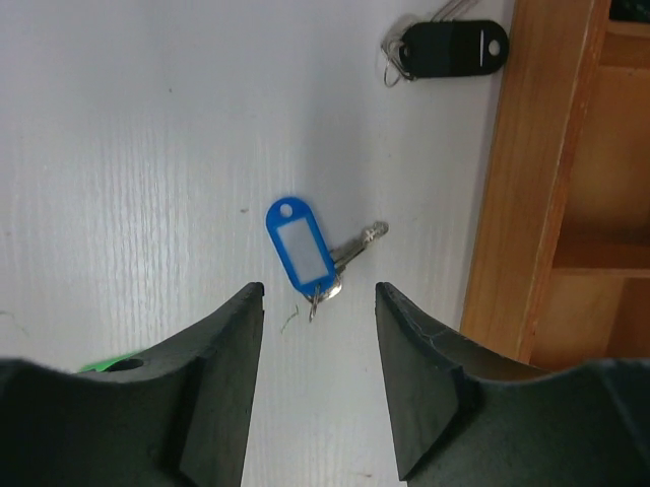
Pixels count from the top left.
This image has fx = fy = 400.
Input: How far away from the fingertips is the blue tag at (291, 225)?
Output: 0.045 m
